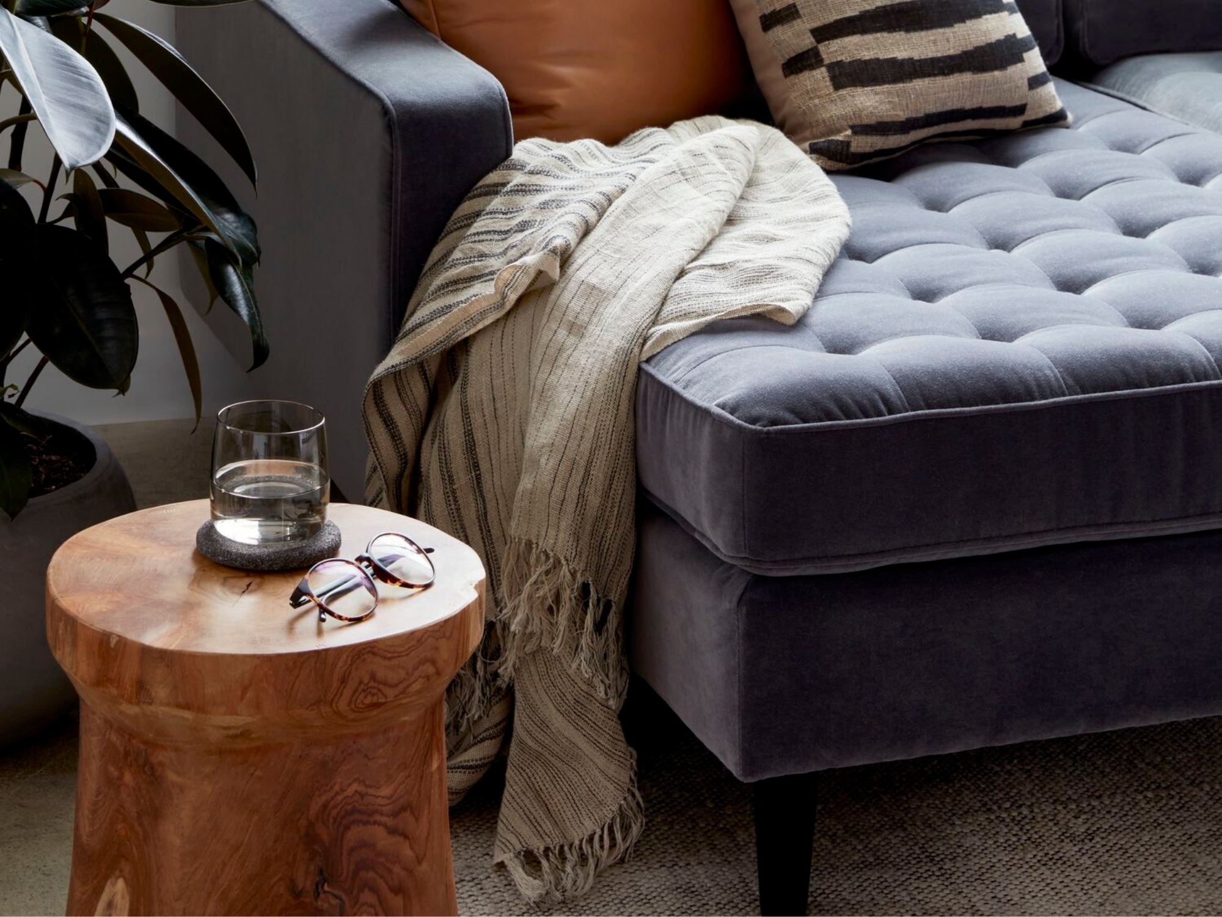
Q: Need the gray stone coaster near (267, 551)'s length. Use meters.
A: 0.10m
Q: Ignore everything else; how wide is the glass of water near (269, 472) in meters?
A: 0.08m
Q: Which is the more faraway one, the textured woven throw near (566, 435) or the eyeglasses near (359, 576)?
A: the textured woven throw
